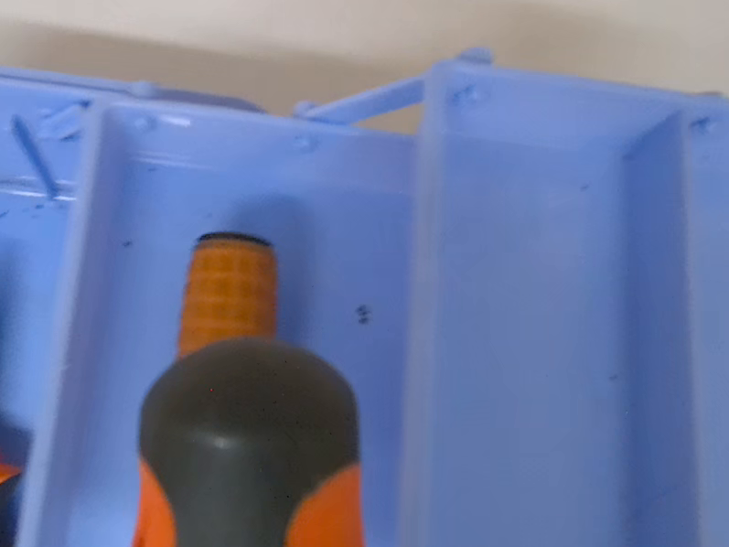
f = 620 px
Query: depth of the spot at pixel x=506, y=508
(A) 26 centimeters
(B) 14 centimeters
Result: B
Query: distance camera the spot at pixel x=575, y=209
(A) 17 centimeters
(B) 5 centimeters
(C) 9 centimeters
(D) 32 centimeters
Result: A
Query: I'd like the distance from the camera to the spot at pixel x=690, y=478.
(A) 7 centimeters
(B) 14 centimeters
Result: B
Query: how far is the spot at pixel x=506, y=508 from the spot at pixel x=487, y=412 in real life
(A) 4 centimeters
(B) 8 centimeters
(C) 2 centimeters
(D) 16 centimeters
Result: C
Query: how far away is the spot at pixel x=369, y=19 from the camera in this shot
(A) 31 centimeters
(B) 54 centimeters
Result: A
Query: From this vantage point, how far off is the spot at pixel x=614, y=444?
(A) 32 centimeters
(B) 16 centimeters
Result: B
